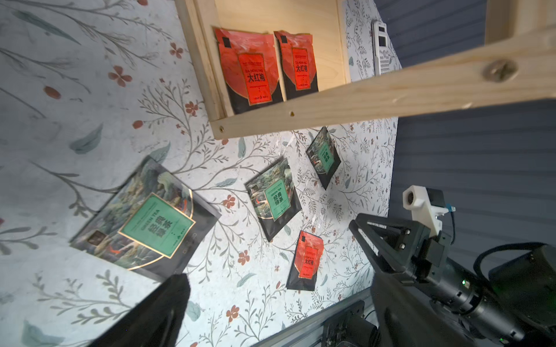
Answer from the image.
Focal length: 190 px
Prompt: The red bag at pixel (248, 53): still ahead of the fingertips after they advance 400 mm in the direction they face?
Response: nope

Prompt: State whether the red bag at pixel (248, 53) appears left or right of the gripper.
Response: left

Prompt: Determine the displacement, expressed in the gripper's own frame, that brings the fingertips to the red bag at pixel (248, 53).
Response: left 32 mm, up 101 mm and forward 180 mm

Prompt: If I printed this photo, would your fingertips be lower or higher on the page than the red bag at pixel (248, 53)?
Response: lower

